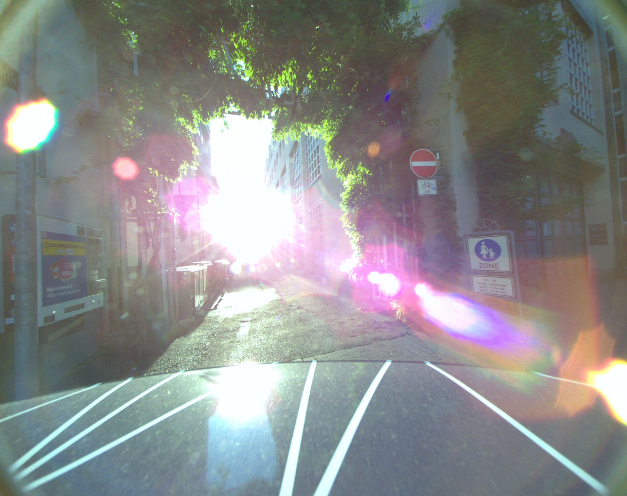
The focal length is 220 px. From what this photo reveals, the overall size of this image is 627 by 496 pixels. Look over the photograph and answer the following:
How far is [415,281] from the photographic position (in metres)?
5.26

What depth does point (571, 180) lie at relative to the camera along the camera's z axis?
357 inches

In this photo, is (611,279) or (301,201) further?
(301,201)

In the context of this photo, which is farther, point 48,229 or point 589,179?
point 589,179

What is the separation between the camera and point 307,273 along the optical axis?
15.1 metres

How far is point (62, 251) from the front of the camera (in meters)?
2.36

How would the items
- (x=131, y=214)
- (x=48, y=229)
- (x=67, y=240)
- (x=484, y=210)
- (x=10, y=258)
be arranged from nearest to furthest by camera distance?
1. (x=10, y=258)
2. (x=67, y=240)
3. (x=48, y=229)
4. (x=131, y=214)
5. (x=484, y=210)

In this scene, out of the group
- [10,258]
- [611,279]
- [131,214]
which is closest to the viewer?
[10,258]

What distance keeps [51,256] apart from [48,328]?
71cm

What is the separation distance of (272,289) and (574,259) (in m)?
13.0

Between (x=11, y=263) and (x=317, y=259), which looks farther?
(x=317, y=259)

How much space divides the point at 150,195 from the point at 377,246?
4515 millimetres

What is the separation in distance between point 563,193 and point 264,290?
1328 centimetres

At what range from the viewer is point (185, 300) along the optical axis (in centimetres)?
528

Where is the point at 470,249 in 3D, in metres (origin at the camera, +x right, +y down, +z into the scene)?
(2.69, -0.01, 3.81)

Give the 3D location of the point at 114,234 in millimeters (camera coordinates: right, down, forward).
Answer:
(-3217, -263, 3531)

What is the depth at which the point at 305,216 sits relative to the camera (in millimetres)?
15163

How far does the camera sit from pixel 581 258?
9671 millimetres

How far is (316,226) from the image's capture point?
13900 mm

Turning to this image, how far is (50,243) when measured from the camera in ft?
7.29

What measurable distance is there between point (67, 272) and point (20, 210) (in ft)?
2.91

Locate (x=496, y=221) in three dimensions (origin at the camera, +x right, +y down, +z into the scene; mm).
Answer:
(3621, -572, 4400)

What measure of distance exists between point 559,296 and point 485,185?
17.8 ft
